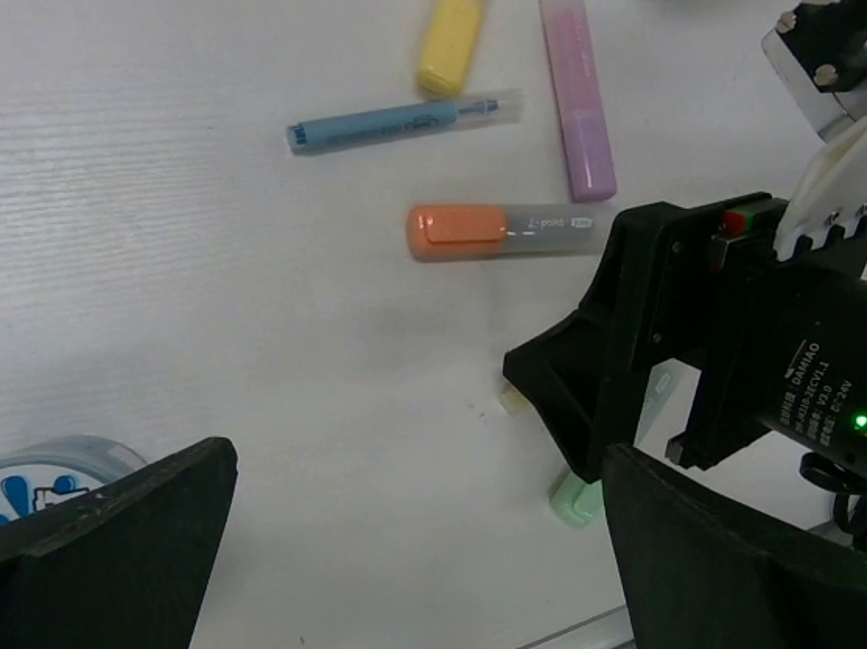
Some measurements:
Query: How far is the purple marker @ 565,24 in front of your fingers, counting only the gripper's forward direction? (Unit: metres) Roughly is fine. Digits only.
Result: 0.26
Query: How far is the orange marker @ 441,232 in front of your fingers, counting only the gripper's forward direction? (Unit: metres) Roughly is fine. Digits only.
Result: 0.15
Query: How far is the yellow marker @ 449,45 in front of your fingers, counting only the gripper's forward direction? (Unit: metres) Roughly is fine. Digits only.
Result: 0.22
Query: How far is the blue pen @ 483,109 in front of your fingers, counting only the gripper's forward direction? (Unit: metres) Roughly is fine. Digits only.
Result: 0.21
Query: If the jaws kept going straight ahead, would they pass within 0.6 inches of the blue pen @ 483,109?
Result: no
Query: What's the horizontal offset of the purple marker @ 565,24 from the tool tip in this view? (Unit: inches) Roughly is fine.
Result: 3 to the right
